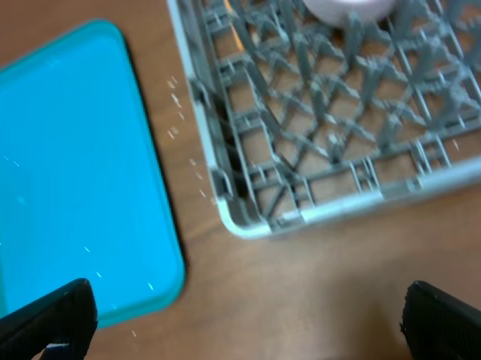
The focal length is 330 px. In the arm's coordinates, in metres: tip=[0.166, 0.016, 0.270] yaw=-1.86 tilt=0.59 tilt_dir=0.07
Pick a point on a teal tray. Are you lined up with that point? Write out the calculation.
Teal tray: at (74, 213)
Spot straight below the gripper: (306, 237)
Error right in the picture ≈ -0.320 m
Error up in the picture ≈ 0.025 m
Picture right, in the arm's axes = (cos(yaw), sin(yaw)) = (cos(-1.86), sin(-1.86)) = (-0.285, -0.958)
Picture up, in the arm's axes = (-sin(yaw), cos(yaw)) = (0.958, -0.285)
Move = error right * picture right + error up * picture up = -0.320 * (-0.285, -0.958) + 0.025 * (0.958, -0.285) = (0.115, 0.299) m
Goal = tip + move = (0.166, 0.016) + (0.115, 0.299) = (0.281, 0.315) m
Distance to move = sqrt(0.115^2 + 0.299^2) = 0.320 m
Lined up (within 0.02 m)? 0.320 >= 0.02, so no
